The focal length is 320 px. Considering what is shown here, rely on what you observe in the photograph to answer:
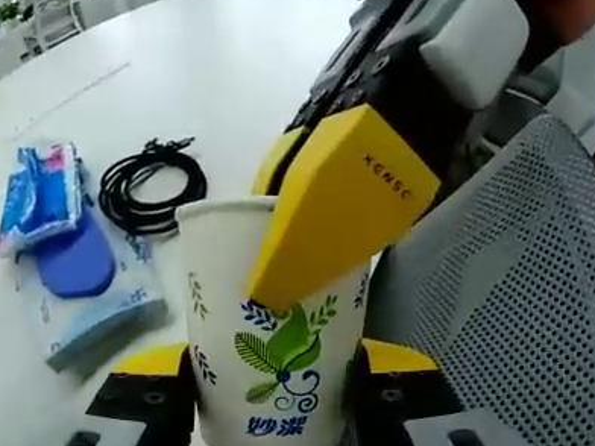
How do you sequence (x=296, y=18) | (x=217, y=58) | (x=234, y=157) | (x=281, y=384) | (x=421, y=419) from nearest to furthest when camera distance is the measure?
(x=421, y=419), (x=281, y=384), (x=234, y=157), (x=217, y=58), (x=296, y=18)

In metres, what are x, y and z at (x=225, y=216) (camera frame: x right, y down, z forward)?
(-0.018, -0.002, 0.077)

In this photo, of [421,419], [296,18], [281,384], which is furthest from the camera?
[296,18]

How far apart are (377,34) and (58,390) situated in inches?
11.13

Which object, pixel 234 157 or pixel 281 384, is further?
pixel 234 157

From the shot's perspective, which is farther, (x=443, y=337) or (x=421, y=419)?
(x=443, y=337)

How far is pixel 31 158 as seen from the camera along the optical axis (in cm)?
24.6

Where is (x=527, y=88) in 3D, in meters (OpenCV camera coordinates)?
(1.181, -0.649, 1.208)

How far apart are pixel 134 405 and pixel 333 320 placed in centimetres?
6.0

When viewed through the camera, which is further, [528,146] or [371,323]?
[371,323]

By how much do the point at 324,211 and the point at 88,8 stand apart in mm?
3736

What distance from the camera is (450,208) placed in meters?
0.206

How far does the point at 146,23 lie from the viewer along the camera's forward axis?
760 mm

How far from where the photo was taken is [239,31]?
2.049 feet

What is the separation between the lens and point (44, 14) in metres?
1.911

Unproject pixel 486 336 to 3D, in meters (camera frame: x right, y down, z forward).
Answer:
(0.095, 0.057, 0.133)

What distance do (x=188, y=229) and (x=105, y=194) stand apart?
0.239 metres

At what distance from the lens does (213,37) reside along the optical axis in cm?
60.0

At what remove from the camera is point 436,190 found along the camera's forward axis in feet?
0.213

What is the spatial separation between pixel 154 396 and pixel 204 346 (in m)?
0.022

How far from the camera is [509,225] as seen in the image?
0.479 feet

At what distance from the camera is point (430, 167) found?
2.53 inches
